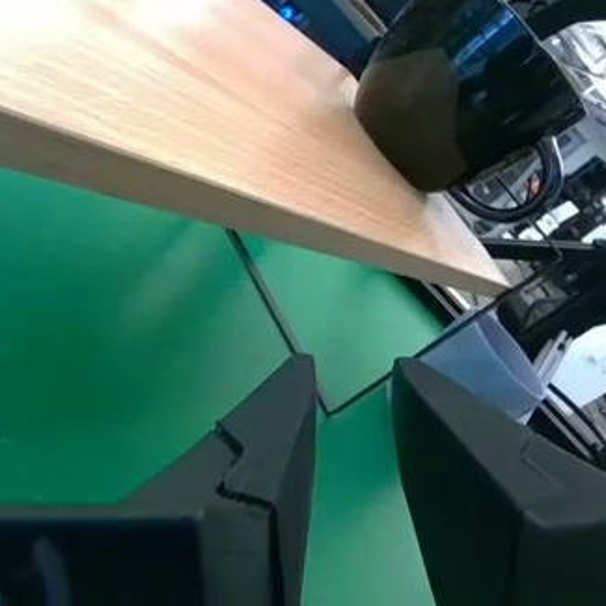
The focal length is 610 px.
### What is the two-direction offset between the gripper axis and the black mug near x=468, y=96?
7.1 centimetres right; 3.8 centimetres up.

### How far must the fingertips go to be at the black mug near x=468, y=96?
22.5 centimetres.

